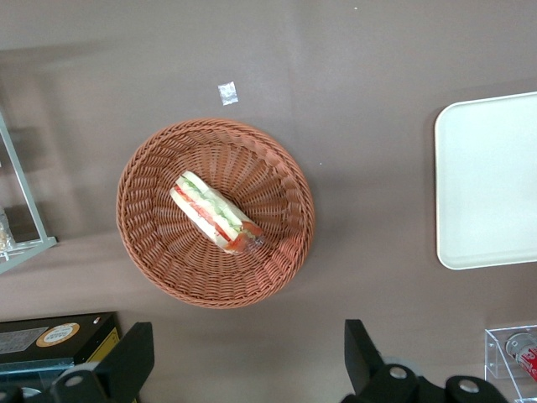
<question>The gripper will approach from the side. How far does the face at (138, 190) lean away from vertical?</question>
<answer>roughly 30°</answer>
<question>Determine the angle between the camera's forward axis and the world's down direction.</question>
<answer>roughly 14°</answer>
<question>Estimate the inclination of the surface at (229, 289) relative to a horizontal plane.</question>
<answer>roughly 59°</answer>
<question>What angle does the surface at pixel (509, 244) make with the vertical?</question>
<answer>roughly 90°</answer>
